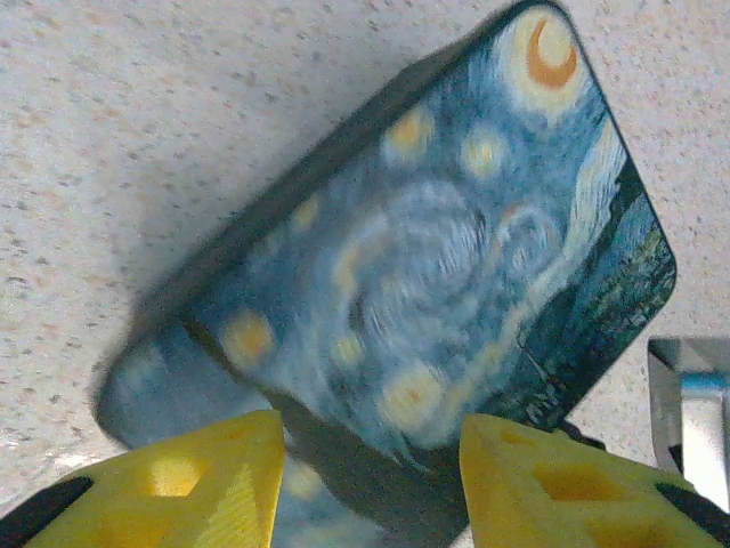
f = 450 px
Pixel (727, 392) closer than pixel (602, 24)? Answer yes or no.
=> yes
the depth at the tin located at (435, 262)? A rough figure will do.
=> Close to 0.13 m.
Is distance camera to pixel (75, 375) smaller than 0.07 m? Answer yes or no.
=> no
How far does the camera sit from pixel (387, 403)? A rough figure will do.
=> It's about 0.13 m away.
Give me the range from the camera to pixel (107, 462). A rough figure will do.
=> It's 0.07 m away.
